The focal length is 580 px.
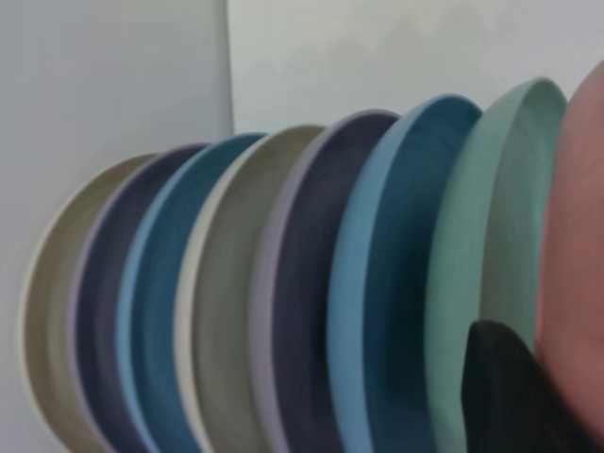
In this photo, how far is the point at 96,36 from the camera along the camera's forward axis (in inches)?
15.23

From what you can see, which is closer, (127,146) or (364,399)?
(364,399)

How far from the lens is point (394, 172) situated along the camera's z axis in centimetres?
22.1

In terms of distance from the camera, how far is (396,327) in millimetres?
213

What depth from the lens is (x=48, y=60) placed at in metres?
0.358

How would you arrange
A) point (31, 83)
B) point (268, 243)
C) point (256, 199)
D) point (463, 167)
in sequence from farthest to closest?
point (31, 83) → point (256, 199) → point (268, 243) → point (463, 167)

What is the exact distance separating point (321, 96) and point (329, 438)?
27.5 cm

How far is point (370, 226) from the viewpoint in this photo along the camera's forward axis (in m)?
0.207

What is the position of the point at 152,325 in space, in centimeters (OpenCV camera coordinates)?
(-6.8, 4.0, 25.4)

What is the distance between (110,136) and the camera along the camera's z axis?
38.9cm

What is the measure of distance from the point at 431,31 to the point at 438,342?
0.871 feet

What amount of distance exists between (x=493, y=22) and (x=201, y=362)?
0.924 ft

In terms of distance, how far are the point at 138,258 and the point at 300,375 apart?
0.295 ft

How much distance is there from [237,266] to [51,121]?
7.21 inches

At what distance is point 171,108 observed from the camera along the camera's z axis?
1.423 feet

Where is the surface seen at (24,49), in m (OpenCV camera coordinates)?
(-0.169, -0.110, 0.347)

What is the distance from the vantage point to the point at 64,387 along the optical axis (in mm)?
296

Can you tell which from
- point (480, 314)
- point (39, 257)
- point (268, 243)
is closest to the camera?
point (480, 314)

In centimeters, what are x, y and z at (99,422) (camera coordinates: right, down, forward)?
(-9.7, 8.8, 27.1)

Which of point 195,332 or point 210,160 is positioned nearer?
point 195,332

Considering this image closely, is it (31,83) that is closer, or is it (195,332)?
(195,332)

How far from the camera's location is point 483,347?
115mm

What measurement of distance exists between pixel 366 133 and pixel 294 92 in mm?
184
